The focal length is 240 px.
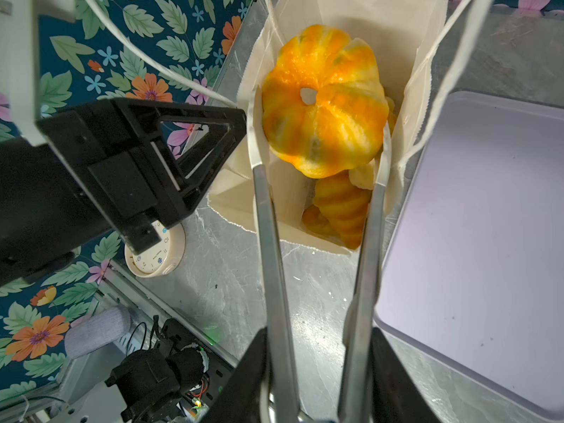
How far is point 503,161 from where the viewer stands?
310mm

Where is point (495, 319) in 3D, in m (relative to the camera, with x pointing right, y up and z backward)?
(0.298, -0.142, -0.293)

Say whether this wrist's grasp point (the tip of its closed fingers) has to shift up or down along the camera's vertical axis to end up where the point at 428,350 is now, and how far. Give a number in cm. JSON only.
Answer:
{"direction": "down", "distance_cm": 14.4}

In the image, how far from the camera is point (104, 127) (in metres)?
0.122

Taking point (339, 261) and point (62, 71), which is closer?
point (339, 261)

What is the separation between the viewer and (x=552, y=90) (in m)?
0.296

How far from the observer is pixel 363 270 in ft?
0.291

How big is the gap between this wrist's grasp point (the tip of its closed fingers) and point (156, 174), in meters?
0.110

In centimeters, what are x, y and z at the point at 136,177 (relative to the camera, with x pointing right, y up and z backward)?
(-6.7, 1.5, -12.4)

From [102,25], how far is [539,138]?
0.734 meters

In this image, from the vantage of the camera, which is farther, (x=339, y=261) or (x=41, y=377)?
(x=41, y=377)

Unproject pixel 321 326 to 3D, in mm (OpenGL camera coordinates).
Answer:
(70, -182, -400)

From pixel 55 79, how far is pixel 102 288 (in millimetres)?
418

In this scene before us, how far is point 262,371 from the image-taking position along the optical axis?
0.076m

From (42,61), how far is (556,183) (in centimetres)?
78.7

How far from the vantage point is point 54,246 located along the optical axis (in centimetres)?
13.4

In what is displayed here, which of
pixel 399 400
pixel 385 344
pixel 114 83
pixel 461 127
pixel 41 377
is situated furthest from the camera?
pixel 41 377

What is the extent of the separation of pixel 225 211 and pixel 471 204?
0.353 m

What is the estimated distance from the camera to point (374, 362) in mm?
75

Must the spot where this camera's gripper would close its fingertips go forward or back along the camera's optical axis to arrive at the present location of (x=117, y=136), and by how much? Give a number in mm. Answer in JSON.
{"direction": "forward", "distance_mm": 31}

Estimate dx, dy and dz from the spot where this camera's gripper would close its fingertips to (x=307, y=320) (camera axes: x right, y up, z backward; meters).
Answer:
(0.034, -0.128, -0.318)

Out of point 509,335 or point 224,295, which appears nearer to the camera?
point 509,335

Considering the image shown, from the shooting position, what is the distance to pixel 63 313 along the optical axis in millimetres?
601

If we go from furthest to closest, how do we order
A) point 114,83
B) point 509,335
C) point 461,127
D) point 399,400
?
point 114,83 → point 461,127 → point 509,335 → point 399,400

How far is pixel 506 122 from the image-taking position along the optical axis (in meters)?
0.315

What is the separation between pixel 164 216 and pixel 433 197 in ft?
1.202

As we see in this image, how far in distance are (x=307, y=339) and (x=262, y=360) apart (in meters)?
0.370
